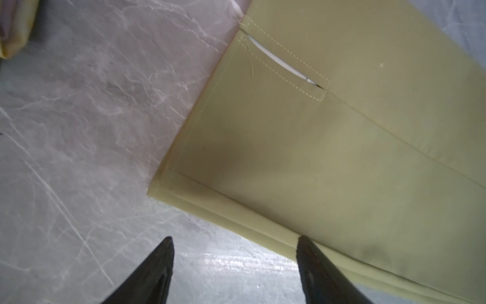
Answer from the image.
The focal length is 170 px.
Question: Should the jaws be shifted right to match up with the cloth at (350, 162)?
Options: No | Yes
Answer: Yes

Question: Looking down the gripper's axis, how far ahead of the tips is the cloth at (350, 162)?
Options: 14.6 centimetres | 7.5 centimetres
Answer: 7.5 centimetres

